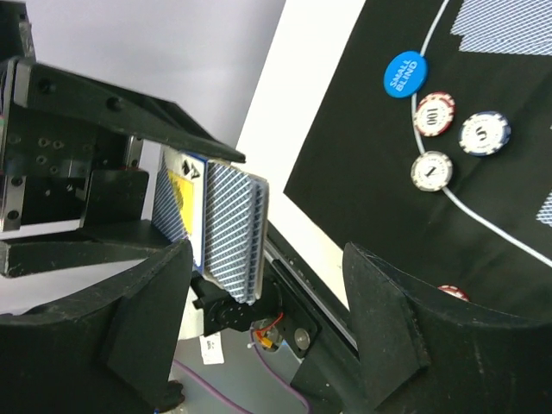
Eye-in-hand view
Q: Tell me the distance from the camera to the spot at pixel (x=488, y=270).
A: Approx. 12.2 inches
Q: Which is closer to the camera if you compare the spot at pixel (x=213, y=207) and the blue disc @ (x=404, y=73)?
A: The spot at pixel (x=213, y=207)
Q: How far from the camera would you say the red-edged chip @ (x=435, y=114) is?
A: Approx. 13.6 inches
Q: Depth to the pale chip @ (x=431, y=171), please.
A: Approx. 13.3 inches
Q: The spot at pixel (x=329, y=165) — depth?
A: Approx. 18.4 inches
Q: What is the distance between the camera and the spot at pixel (x=439, y=42)?
A: Approx. 13.7 inches
Q: Which is farther from the spot the photo was taken from, the spot at pixel (x=501, y=99) or the spot at pixel (x=67, y=212)?
A: The spot at pixel (x=501, y=99)
